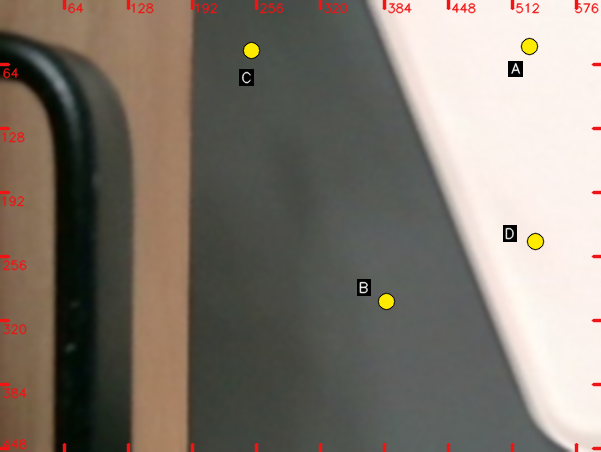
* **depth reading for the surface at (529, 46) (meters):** 0.354
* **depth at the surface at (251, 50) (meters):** 0.396
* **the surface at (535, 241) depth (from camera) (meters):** 0.360
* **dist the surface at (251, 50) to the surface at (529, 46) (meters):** 0.134
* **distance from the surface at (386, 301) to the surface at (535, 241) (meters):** 0.077
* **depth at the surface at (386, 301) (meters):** 0.384
